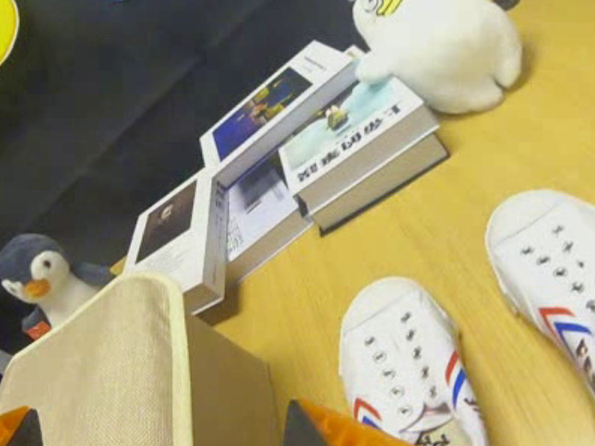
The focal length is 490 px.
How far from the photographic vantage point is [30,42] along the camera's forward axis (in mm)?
737

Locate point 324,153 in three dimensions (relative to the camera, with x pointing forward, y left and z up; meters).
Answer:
(0.523, -0.031, 0.084)

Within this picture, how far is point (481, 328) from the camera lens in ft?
1.141

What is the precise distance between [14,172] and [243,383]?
2.539 ft

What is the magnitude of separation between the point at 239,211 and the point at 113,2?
491 millimetres

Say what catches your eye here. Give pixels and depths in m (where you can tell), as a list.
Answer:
- white duck plush (441,36): 0.458 m
- small penguin plush (42,277): 0.588 m
- beige woven lid (110,412)

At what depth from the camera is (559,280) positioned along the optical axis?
0.272 meters

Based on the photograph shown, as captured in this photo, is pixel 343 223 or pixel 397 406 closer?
pixel 397 406

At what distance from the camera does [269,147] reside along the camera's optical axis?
0.608 metres

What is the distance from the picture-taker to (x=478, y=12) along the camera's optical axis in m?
0.450

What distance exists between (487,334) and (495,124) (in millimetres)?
257

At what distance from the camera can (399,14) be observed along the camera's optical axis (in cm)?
47.9

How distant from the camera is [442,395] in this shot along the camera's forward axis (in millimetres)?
276

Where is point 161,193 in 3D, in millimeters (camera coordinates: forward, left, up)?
(967, 274, 69)

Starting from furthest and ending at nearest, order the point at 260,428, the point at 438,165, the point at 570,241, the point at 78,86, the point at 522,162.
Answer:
1. the point at 78,86
2. the point at 438,165
3. the point at 522,162
4. the point at 260,428
5. the point at 570,241

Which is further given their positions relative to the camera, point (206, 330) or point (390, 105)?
point (390, 105)

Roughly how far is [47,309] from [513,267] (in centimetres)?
60.1

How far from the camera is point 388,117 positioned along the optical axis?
1.610 feet
